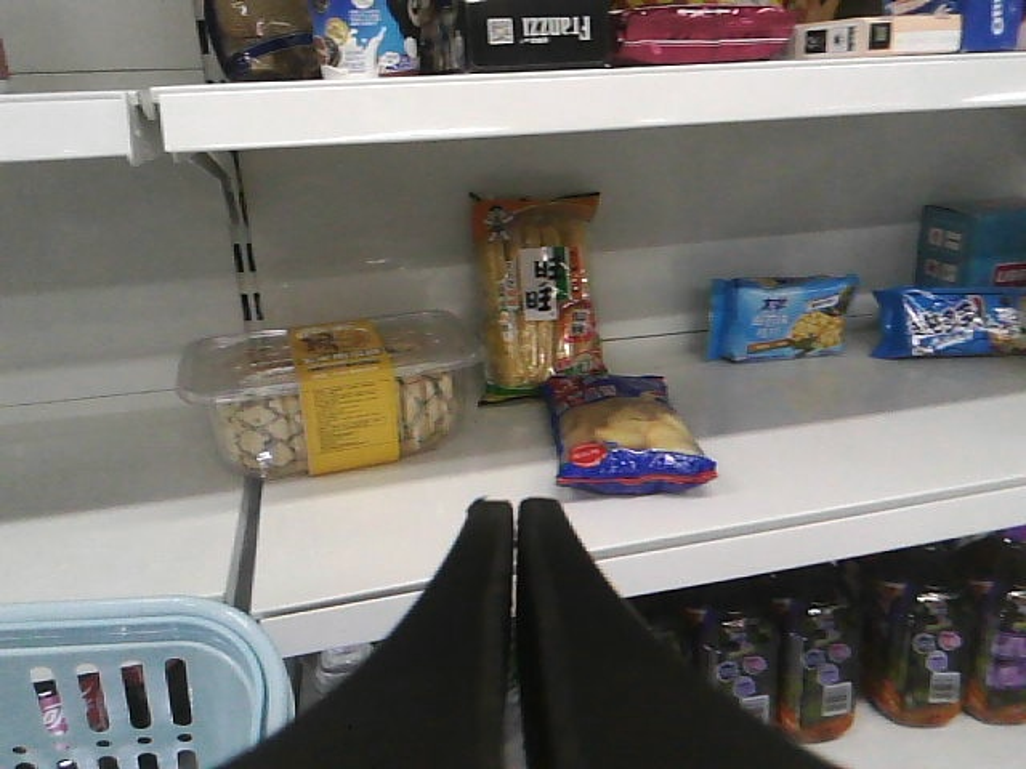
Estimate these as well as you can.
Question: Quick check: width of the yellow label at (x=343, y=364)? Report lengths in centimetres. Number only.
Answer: 7

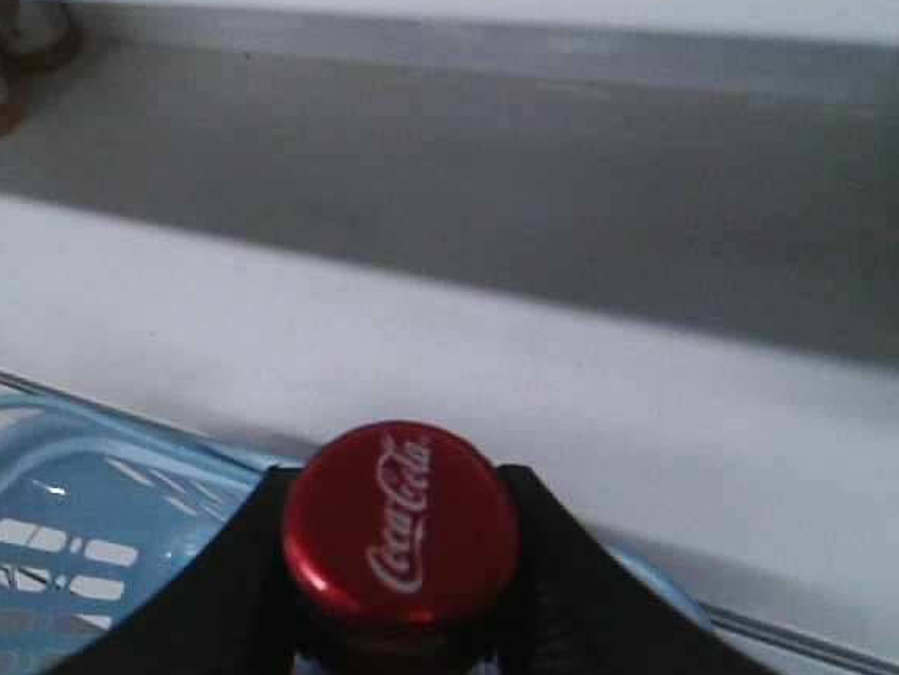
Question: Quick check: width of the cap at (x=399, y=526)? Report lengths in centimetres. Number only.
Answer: 3

